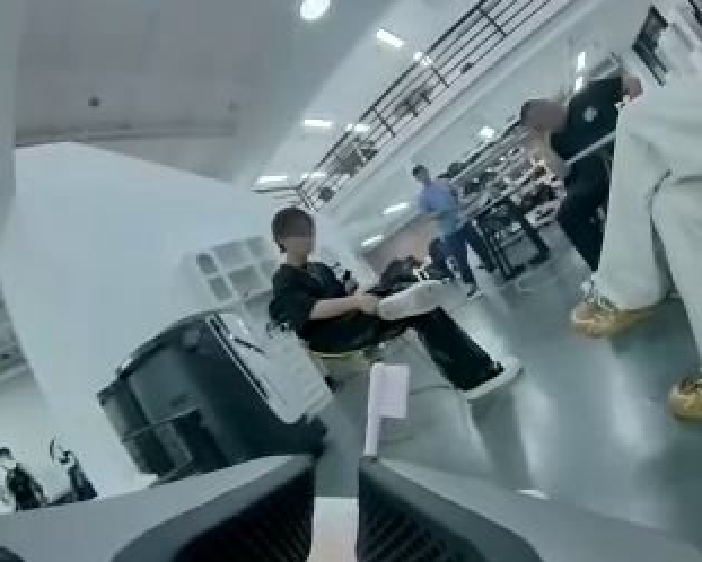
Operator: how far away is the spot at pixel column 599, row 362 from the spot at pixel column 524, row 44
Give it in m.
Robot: around 5.3 metres
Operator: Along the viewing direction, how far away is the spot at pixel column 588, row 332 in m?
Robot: around 0.8 metres
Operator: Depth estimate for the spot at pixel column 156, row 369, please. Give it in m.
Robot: around 1.5 metres
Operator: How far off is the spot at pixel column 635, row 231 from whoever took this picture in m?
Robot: around 0.6 metres
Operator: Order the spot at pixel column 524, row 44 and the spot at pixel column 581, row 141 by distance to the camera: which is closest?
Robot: the spot at pixel column 581, row 141
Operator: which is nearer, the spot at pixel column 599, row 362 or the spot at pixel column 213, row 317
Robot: the spot at pixel column 599, row 362
